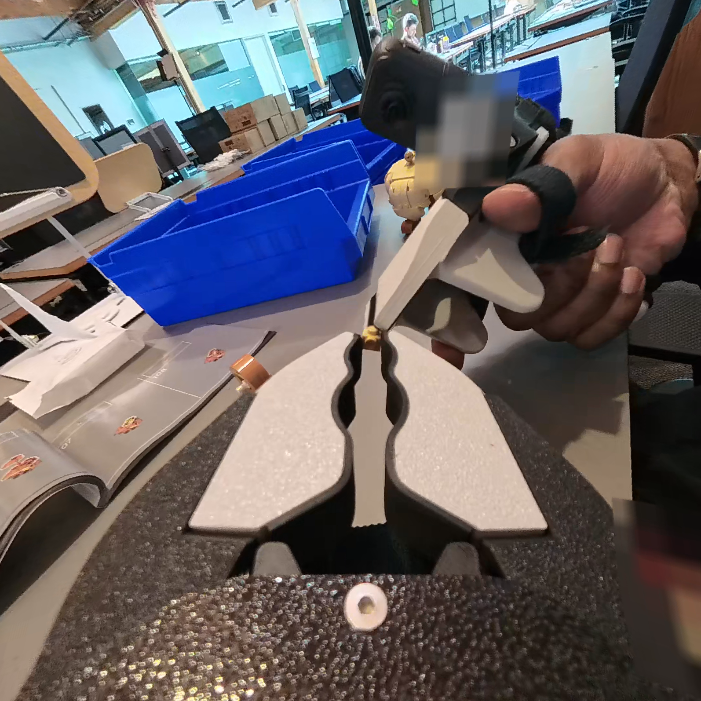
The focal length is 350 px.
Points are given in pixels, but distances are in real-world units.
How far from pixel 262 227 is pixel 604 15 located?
4818 millimetres

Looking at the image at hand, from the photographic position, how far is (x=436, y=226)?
13.7 cm

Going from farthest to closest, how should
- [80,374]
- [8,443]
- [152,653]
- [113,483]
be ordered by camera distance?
[80,374]
[8,443]
[113,483]
[152,653]

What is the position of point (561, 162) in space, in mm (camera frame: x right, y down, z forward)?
(94, -83, 155)

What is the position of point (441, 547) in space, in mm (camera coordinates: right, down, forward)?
(18, 38, 65)

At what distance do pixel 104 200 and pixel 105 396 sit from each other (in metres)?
1.841

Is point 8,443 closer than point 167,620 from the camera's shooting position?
No

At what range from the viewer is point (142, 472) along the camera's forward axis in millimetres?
269

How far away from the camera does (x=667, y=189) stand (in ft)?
0.557

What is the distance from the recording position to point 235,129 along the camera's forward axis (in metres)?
2.788

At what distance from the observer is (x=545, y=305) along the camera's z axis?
0.180 m

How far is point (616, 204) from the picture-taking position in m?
0.163

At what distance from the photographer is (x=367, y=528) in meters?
0.176

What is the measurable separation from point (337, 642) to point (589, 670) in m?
0.031

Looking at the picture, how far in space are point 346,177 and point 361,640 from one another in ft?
1.778

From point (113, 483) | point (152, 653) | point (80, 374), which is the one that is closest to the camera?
point (152, 653)

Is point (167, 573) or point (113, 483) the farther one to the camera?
point (113, 483)

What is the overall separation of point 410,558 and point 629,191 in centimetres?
19.9

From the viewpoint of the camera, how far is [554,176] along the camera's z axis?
0.458ft

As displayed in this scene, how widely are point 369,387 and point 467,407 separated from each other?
0.556 ft

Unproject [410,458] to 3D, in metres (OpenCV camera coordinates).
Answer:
(0.013, 0.023, 0.075)

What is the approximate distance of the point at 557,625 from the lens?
0.044m

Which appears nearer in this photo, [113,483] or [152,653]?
[152,653]
